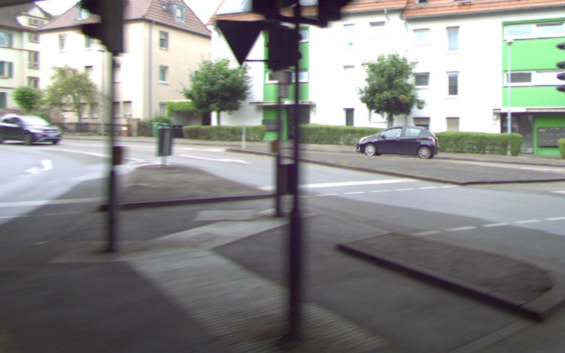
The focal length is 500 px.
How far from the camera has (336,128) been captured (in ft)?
95.8

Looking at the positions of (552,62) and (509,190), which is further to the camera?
(552,62)

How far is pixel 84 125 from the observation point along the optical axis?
38.4m

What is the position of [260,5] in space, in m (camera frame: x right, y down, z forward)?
(-0.15, -1.10, 3.25)

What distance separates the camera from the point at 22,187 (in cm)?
1127

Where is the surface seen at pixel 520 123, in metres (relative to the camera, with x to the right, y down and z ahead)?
(14.10, -2.99, 28.23)

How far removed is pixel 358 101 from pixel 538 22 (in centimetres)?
1183

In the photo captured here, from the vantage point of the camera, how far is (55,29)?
44.8 metres

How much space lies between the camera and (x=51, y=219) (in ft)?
25.1

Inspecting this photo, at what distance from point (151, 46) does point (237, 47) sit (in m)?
36.0

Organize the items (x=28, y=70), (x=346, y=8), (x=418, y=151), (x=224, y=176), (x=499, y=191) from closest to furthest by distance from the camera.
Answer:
(x=346, y=8)
(x=499, y=191)
(x=224, y=176)
(x=418, y=151)
(x=28, y=70)

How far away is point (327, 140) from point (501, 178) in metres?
17.8

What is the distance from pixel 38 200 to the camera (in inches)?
370

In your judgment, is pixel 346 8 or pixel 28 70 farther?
pixel 28 70

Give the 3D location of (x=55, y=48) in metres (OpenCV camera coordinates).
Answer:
(-20.09, -11.01, 45.15)

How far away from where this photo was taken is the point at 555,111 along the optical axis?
27242 millimetres

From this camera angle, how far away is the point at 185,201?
8827 millimetres

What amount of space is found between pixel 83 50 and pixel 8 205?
126 feet

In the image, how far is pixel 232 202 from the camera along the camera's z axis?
8875 mm

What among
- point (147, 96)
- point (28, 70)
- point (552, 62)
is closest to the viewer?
point (552, 62)

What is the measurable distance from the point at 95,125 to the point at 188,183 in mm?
30137

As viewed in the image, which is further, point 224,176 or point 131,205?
point 224,176

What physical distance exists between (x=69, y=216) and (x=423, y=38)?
27242 mm
